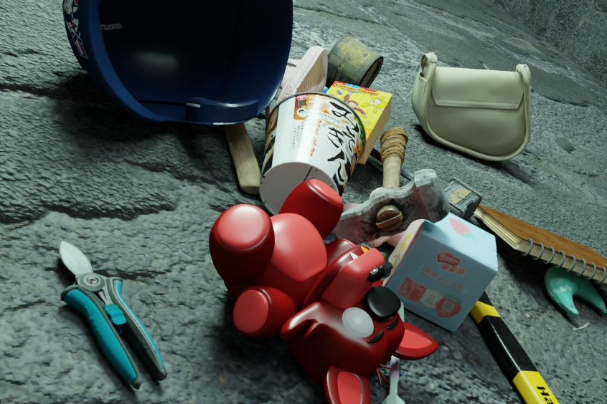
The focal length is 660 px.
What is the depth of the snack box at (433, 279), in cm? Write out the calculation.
Edges: (467, 220), (416, 314)
Real size across the view ≈ 11.7 cm
Size in pixels = sqrt((467 - 416)^2 + (314 - 220)^2) = 107 px
Depth = focal length * real size / size in pixels = 660 * 11.7 / 107 = 72.2 cm
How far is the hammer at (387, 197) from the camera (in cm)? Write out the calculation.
Edges: (401, 127), (341, 238)
Real size across the view ≈ 15.4 cm
Size in pixels = sqrt((401 - 341)^2 + (238 - 127)^2) = 126 px
Depth = focal length * real size / size in pixels = 660 * 15.4 / 126 = 80.7 cm
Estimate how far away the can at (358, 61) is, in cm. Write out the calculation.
Edges: (327, 61), (383, 60)
Real size across the view ≈ 9.7 cm
Size in pixels = sqrt((383 - 327)^2 + (61 - 60)^2) = 56 px
Depth = focal length * real size / size in pixels = 660 * 9.7 / 56 = 114.3 cm
